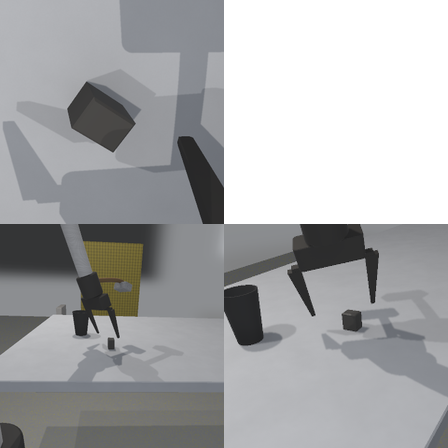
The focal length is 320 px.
pixel (45, 124) rearward offset from the block seen at (99, 117) = 0.030 metres
true distance the block seen at (99, 117) to pixel (165, 194) = 0.100 metres
pixel (165, 194) depth value = 0.234 metres
camera-nearest of pixel (127, 187) and pixel (121, 9) = pixel (121, 9)
pixel (20, 3) depth = 0.168 metres
pixel (29, 177) depth from viewpoint = 0.206 metres
spatial distance pixel (121, 9) to pixel (36, 121) = 0.084 metres
